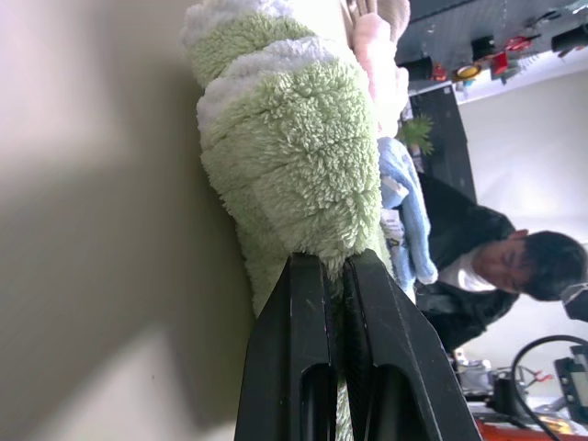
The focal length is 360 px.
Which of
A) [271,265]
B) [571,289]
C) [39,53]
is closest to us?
[39,53]

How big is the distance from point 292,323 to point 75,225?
4.5 centimetres

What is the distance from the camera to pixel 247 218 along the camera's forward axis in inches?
3.72

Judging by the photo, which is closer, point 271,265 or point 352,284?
point 352,284

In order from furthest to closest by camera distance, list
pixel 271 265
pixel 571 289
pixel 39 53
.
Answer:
pixel 571 289 → pixel 271 265 → pixel 39 53

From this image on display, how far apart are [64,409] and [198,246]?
4.4 centimetres

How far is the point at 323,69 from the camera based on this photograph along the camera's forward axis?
0.084 meters

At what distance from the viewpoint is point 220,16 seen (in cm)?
8.8

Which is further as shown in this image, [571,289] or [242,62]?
[571,289]

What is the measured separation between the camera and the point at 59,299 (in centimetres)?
6.4

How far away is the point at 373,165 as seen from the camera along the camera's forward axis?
89mm

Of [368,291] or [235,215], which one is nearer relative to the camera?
[368,291]

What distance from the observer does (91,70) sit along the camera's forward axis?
0.078 metres

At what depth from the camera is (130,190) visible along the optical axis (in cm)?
8.0

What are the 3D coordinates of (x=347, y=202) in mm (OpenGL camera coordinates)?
(12, 4, -83)

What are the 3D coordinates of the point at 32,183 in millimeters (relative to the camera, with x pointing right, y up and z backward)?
(-46, 7, -63)

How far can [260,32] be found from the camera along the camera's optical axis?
8.5 centimetres

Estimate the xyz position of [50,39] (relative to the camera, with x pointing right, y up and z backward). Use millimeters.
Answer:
(-49, 37, -72)

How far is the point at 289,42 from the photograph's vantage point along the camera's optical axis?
0.084m

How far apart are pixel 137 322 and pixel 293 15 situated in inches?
3.18

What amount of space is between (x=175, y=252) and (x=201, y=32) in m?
0.057

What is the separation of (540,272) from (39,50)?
1.117m
